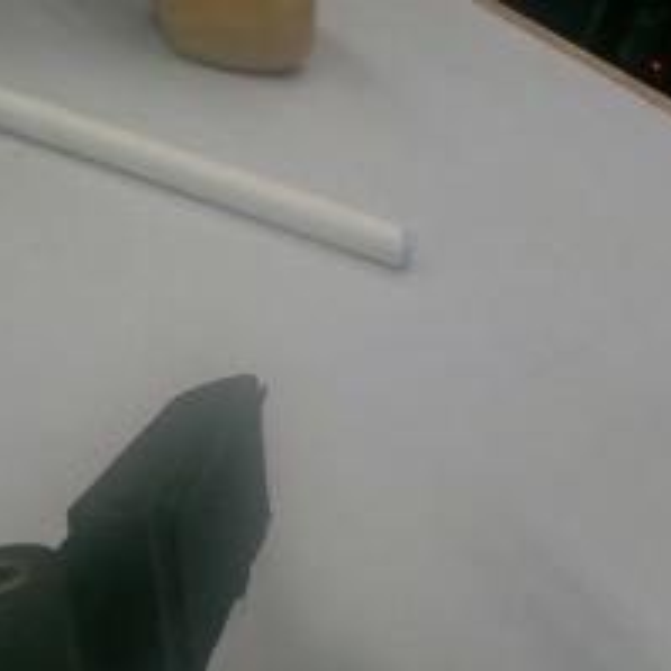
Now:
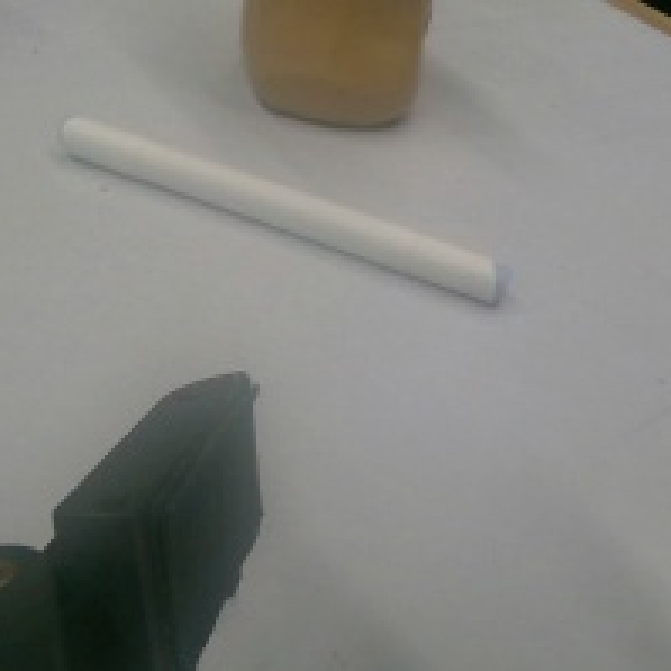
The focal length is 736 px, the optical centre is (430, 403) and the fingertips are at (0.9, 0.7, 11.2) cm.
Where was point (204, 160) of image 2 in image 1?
[121, 129]
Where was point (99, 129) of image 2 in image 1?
[12, 97]
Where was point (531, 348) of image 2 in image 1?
[436, 307]
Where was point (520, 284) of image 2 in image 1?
[423, 250]
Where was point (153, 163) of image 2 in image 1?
[70, 130]
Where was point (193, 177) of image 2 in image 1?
[111, 144]
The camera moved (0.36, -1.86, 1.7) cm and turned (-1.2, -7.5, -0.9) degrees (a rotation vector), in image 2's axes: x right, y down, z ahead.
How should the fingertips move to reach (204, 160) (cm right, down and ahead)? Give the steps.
In image 1: (121, 129)
Lens distortion: small
With the camera's turn undone = (121, 129) rotated by (1.2, 7.5, 0.9) degrees = (231, 120)
Parallax in y = 120 - 160 = -40 px
Pixels from centre = 120 - 403 = -283 px
Depth = (focal length * move down - pixels from centre * move ahead) / parallax = (736 * (-1.86) - (-283) * 1.7) / (-40) = (-1368.96 - (-481.1)) / (-40) = -887.86 / (-40) = 22.2 cm
Right of the camera = (x - centre x) * depth / focal length = (204 - 430) * 22.2 / 736 = -6.8 cm
Down from the camera = (y - centre y) * depth / focal length = (160 - 403) * 22.2 / 736 = -7.3 cm
From the fingertips = (right, down, depth) - fingertips = (-6.8, -7.3, 22.2) - (0.9, 0.7, 11.2) = (-7.7, -8.0, 11.0) cm
Between the fingers? no
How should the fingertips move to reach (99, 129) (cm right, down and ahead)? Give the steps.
In image 1: (12, 97)
Lens distortion: small
With the camera's turn undone = (12, 97) rotated by (1.2, 7.5, 0.9) degrees = (133, 93)
Parallax in y = 93 - 129 = -36 px
Pixels from centre = 93 - 403 = -310 px
Depth = (focal length * move down - pixels from centre * move ahead) / parallax = (736 * (-1.86) - (-310) * 1.7) / (-36) = (-1368.96 - (-527)) / (-36) = -841.96 / (-36) = 23.4 cm
Right of the camera = (x - centre x) * depth / focal length = (99 - 430) * 23.4 / 736 = -10.5 cm
Down from the camera = (y - centre y) * depth / focal length = (129 - 403) * 23.4 / 736 = -8.7 cm
From the fingertips = (right, down, depth) - fingertips = (-10.5, -8.7, 23.4) - (0.9, 0.7, 11.2) = (-11.4, -9.4, 12.2) cm
Between the fingers? no
